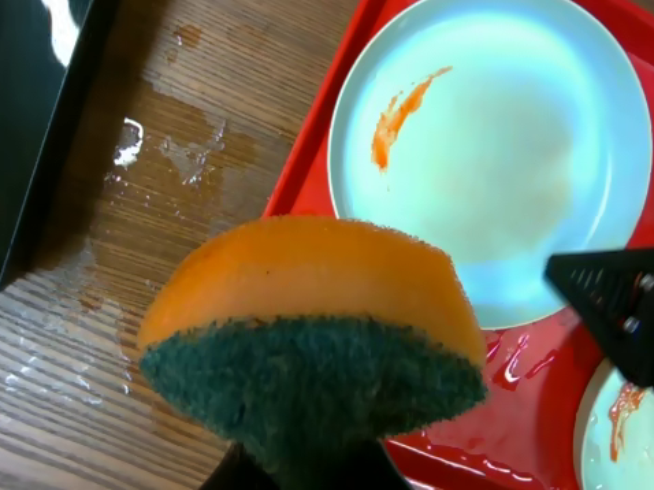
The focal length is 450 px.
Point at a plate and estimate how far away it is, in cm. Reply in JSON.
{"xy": [491, 136], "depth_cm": 25.5}
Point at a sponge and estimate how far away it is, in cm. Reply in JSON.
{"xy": [303, 374], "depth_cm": 6.6}
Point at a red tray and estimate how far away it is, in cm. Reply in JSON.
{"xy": [504, 448], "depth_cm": 28.0}
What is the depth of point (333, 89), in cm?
23.9
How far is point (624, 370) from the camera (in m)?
0.198
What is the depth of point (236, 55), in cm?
23.8
